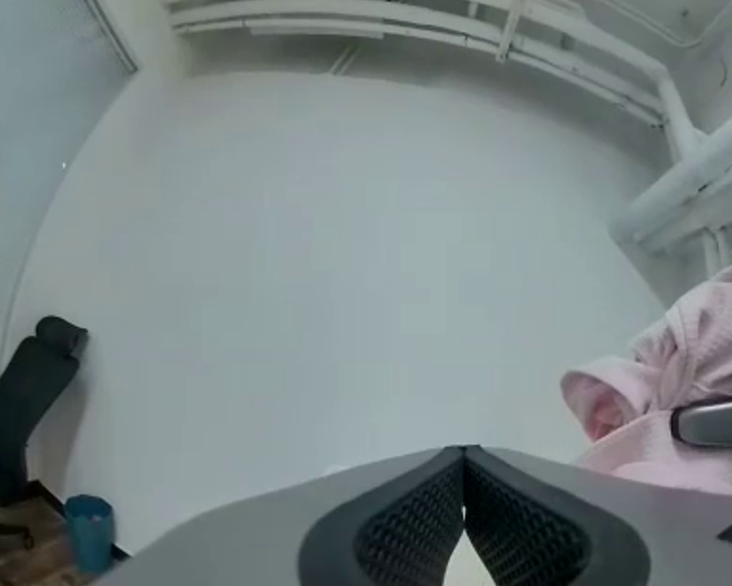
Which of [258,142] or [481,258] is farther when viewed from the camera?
[258,142]

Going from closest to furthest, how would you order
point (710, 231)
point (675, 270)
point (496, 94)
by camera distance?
1. point (710, 231)
2. point (675, 270)
3. point (496, 94)

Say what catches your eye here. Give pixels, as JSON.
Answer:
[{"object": "pink garment", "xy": [700, 369]}]

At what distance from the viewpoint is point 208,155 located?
1413 millimetres

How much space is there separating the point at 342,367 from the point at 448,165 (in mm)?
970

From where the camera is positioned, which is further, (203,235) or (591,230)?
(203,235)

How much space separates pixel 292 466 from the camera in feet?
3.176

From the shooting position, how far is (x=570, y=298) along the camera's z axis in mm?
968

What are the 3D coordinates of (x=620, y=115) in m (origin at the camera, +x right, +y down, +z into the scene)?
(1.540, -1.223, 1.216)

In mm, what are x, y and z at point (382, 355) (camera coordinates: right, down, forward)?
(52, 223, 1020)

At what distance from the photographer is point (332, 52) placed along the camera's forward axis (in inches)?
62.01

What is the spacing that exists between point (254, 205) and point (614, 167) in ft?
6.031

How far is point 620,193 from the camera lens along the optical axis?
106.9 cm

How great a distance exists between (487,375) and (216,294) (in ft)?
3.590

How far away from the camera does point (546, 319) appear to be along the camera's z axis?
3.156 feet

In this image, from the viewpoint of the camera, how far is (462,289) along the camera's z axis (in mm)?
1043

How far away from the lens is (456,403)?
3.065 ft

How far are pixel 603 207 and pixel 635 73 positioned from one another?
0.772m
